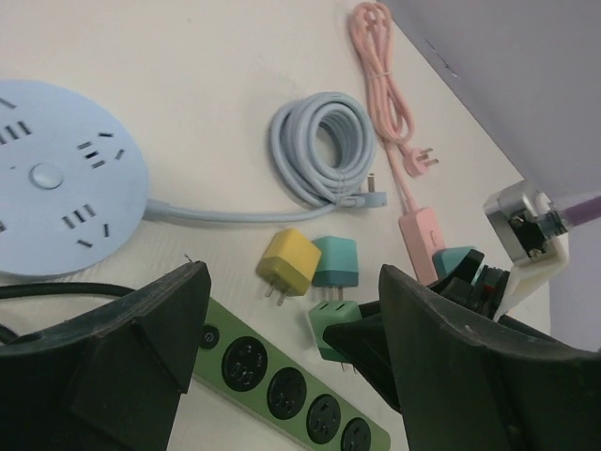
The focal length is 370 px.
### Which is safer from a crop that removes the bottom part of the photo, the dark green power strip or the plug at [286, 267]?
the plug

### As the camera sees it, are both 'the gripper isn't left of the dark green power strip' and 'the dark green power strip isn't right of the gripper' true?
yes

